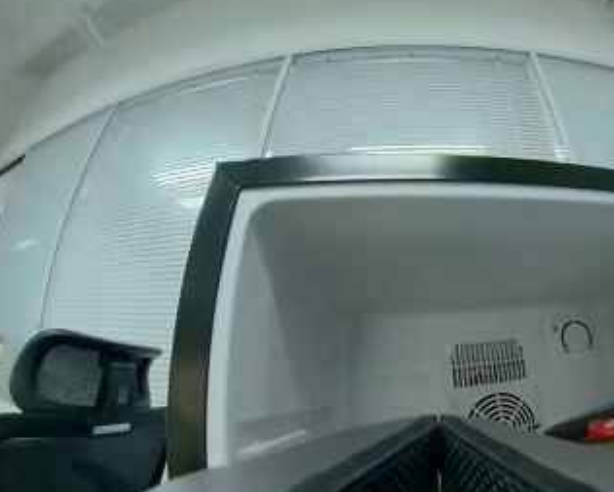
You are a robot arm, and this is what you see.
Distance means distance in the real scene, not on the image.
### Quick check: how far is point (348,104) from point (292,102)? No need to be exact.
9 in

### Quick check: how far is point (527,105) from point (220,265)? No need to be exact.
48 in

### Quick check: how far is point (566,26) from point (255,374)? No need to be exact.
76 in

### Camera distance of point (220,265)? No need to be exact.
6 in

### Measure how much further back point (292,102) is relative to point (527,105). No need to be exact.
13 in

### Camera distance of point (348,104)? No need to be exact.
42 in

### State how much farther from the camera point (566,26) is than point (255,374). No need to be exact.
31 in

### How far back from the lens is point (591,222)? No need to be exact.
5 in

